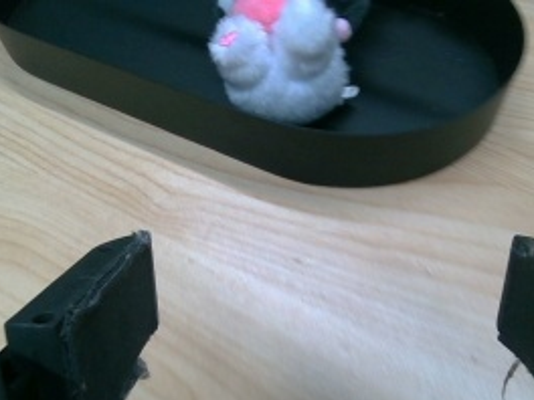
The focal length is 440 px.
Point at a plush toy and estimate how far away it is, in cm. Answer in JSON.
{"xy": [274, 45], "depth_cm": 17.8}
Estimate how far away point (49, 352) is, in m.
0.063
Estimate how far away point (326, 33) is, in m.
0.172
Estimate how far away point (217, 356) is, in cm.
14.6
